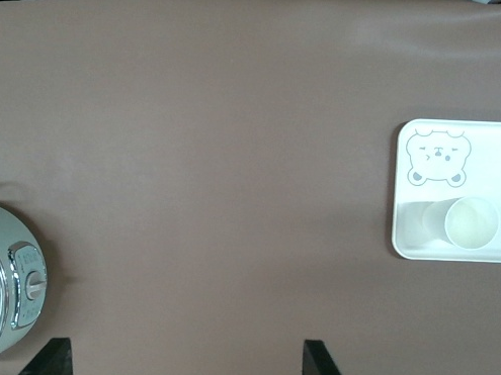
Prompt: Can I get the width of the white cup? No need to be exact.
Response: Just about 7 cm.

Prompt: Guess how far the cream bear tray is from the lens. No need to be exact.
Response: Looks like 62 cm.

